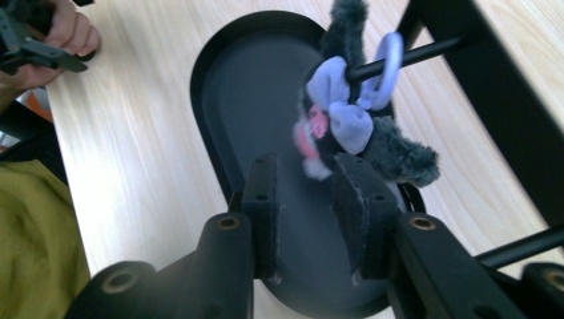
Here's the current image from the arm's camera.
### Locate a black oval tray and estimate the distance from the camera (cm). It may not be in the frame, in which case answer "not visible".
(220, 85), 31.0 centimetres

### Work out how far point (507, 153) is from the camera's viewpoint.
About 9.6 centimetres from the camera.

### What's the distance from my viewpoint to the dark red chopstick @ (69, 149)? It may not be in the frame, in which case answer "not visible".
not visible

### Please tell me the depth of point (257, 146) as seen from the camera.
29.2 centimetres or so.

